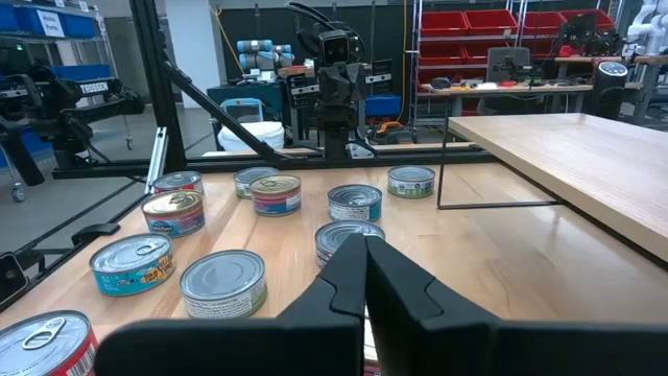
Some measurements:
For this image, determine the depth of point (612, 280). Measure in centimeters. Around 36.4 centimeters
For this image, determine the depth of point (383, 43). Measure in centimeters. Around 409.6 centimeters
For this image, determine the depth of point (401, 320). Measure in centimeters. Around 6.8 centimeters
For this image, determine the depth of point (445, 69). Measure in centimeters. Around 394.3 centimeters
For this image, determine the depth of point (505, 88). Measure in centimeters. Around 318.3 centimeters
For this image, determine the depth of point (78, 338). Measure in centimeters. Around 27.4 centimeters
